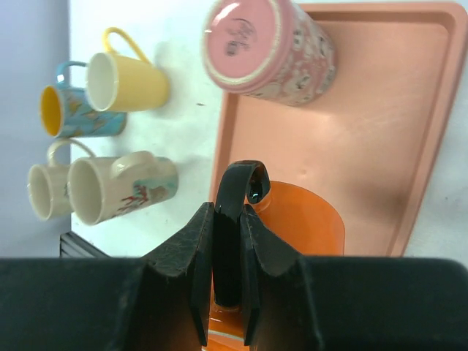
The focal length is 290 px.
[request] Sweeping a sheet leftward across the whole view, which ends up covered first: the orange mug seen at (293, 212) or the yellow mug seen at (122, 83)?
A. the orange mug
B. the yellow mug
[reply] A. the orange mug
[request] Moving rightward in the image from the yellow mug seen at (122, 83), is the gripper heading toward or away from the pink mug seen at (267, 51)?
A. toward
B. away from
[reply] A. toward
